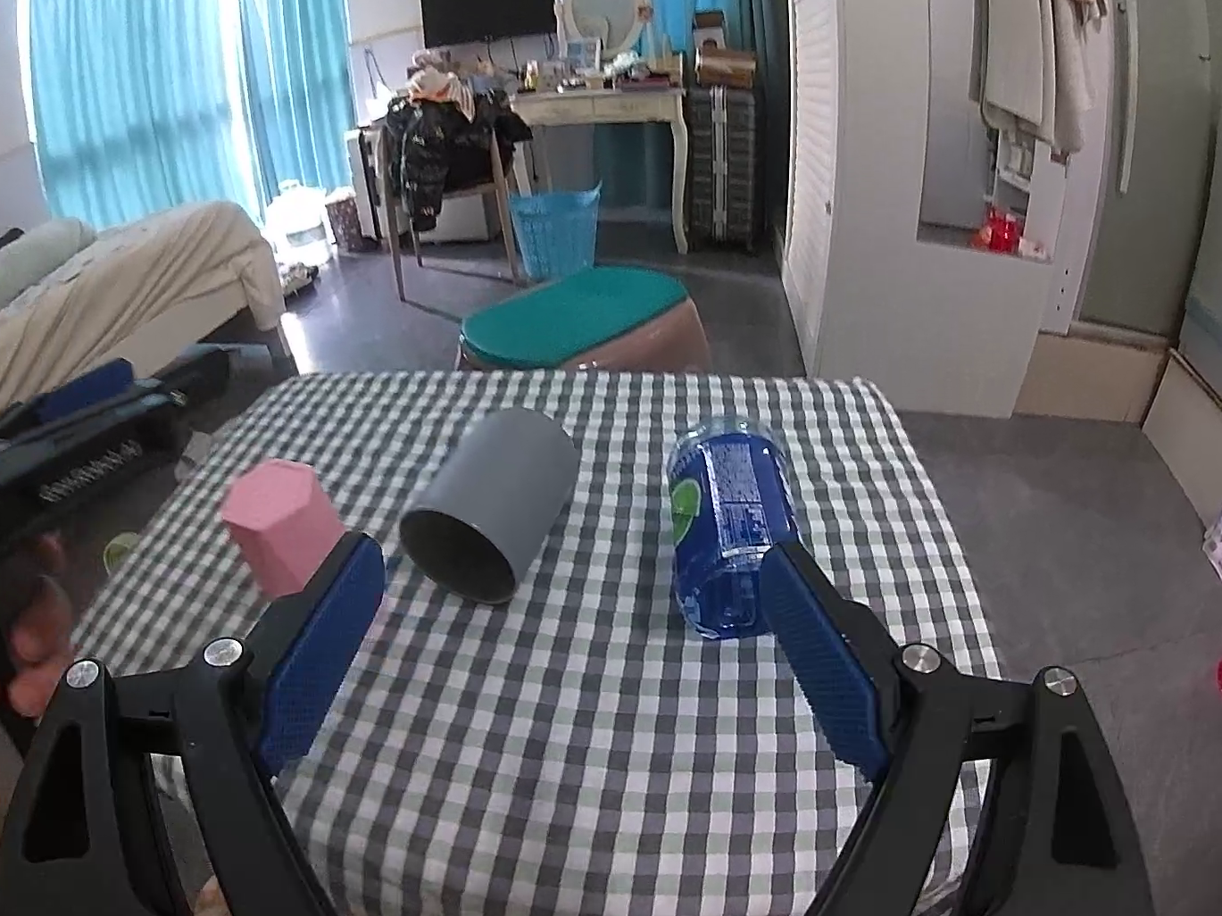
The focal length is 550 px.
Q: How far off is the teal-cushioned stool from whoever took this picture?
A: 0.685 m
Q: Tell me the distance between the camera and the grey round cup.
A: 0.266 m
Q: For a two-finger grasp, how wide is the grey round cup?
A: 0.066 m
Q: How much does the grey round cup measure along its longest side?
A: 0.116 m
